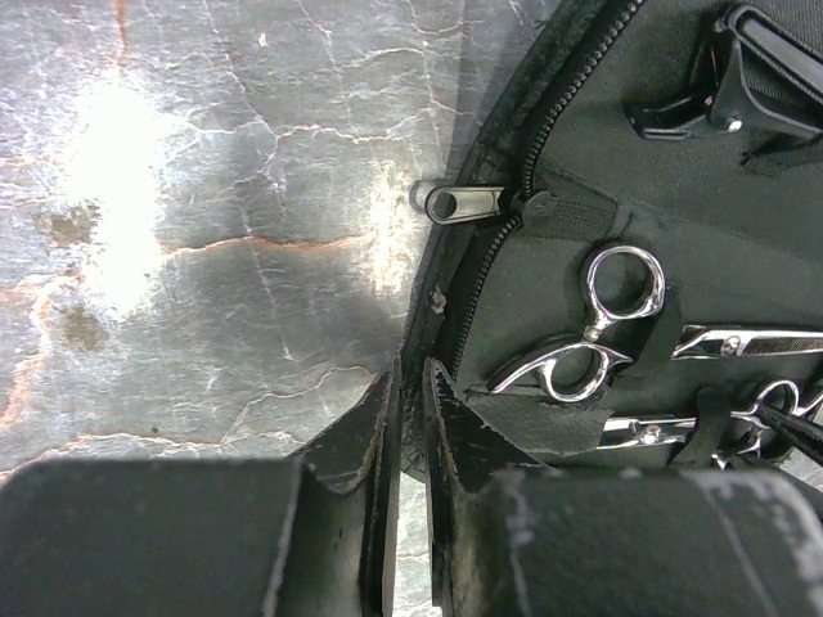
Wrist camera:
[request] left/right distance from the fingertips to the black clip at (722, 108)
[A] right 87 millimeters [B] left 87 millimeters
[reply] [A]
[request] Is the silver scissors at (701, 341) right of the gripper or left of it?
[A] left [B] right
[reply] [B]
[request] How far does the hand need to go straight ahead to be even with the black clip at (722, 108)?
[A] 100 millimeters [B] 52 millimeters [C] 193 millimeters
[reply] [B]
[request] tcp to the silver scissors at (701, 341) along the approach axis, how far
[A] 12 millimeters [B] 27 millimeters
[reply] [B]
